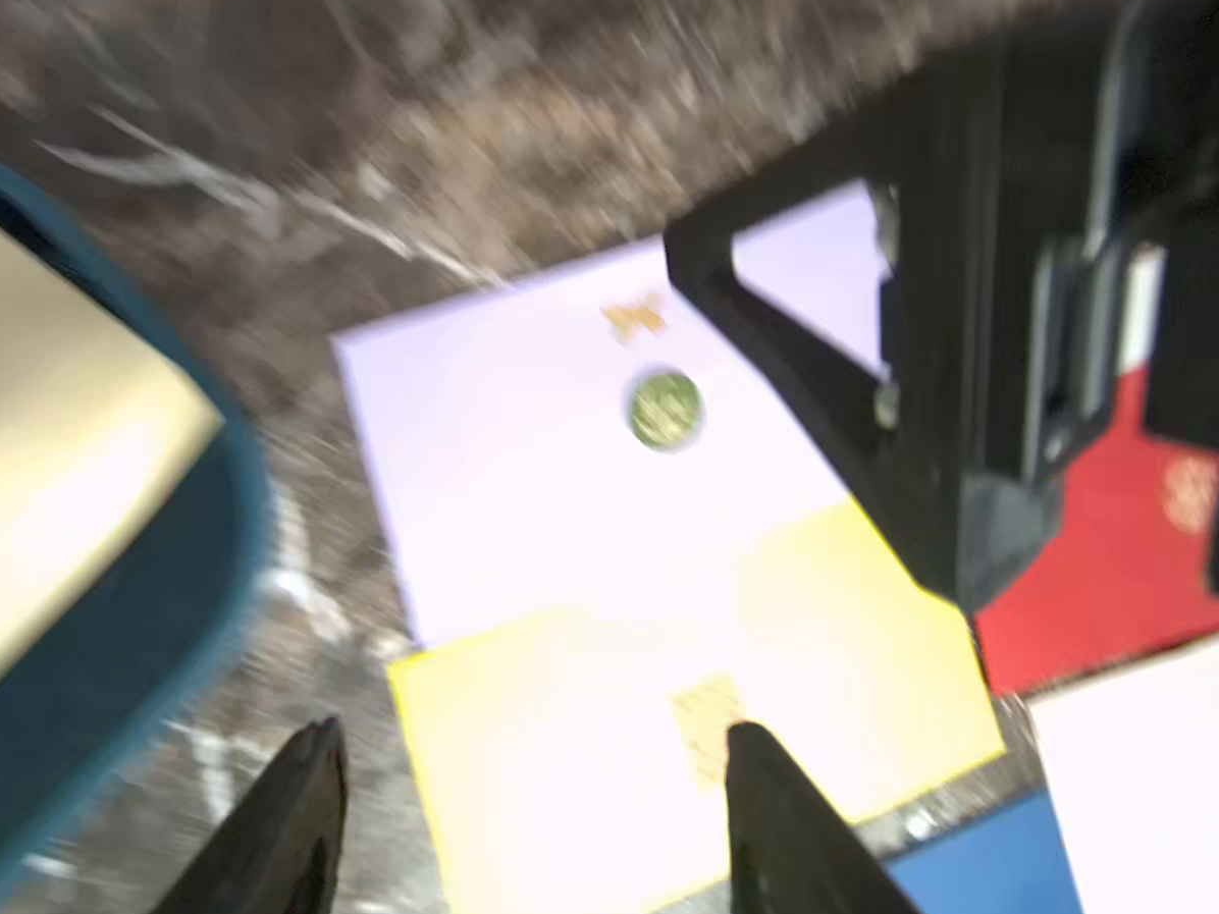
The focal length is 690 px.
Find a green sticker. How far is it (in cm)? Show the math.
Position in the image: (667, 406)
Edge pixels: (666, 371), (666, 450)
Span in the image = 450 - 371 = 79 px
Actual span: about 2.9 cm
Distance from the camera = focal length * actual span / span in the image = 690 * 2.9 / 79 = 25.3 cm
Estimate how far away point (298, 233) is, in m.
0.25
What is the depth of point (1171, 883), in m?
0.28
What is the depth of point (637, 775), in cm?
25.5
